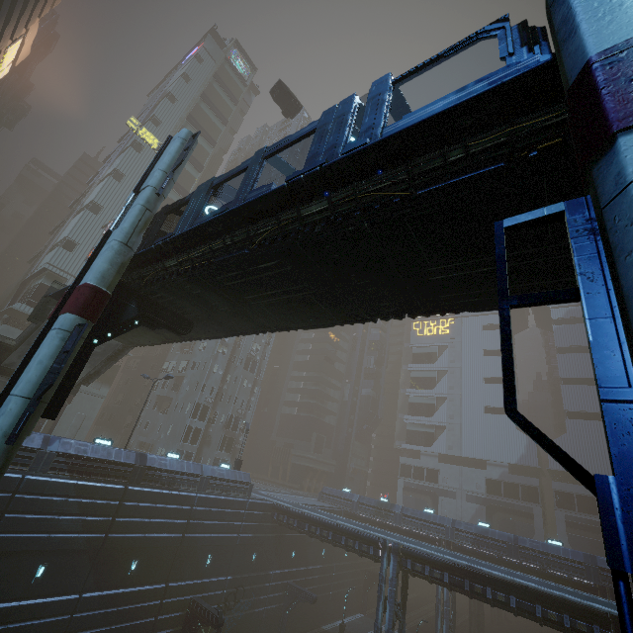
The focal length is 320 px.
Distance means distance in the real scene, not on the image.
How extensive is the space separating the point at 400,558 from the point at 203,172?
2298 inches

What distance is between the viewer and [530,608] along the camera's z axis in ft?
63.6

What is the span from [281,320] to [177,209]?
21.3 ft

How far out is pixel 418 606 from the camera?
51.3 metres

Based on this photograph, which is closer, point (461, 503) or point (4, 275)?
point (461, 503)

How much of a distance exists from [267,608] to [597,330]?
40762 millimetres

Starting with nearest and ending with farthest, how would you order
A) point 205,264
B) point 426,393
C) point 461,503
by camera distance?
point 205,264
point 461,503
point 426,393

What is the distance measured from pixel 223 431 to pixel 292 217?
145 ft

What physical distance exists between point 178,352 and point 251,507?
2852cm

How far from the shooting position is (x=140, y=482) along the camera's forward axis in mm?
23250

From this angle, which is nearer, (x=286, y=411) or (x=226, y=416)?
(x=226, y=416)

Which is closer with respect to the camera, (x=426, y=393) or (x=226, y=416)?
(x=226, y=416)

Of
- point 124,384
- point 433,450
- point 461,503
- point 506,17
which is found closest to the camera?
point 506,17

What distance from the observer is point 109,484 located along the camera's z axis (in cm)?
2153

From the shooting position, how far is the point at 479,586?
2116cm

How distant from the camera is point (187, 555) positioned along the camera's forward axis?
25.2 meters

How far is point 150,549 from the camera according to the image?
23094 mm

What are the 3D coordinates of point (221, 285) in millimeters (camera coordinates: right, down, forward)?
(-3129, -1021, 10375)

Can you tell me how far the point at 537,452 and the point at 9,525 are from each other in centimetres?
6821

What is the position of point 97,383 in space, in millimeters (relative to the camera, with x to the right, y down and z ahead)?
(-26346, 8029, 38062)

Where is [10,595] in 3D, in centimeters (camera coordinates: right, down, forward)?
(-1664, 1519, 1720)

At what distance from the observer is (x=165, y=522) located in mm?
23938

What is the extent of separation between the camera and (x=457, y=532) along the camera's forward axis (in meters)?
34.7
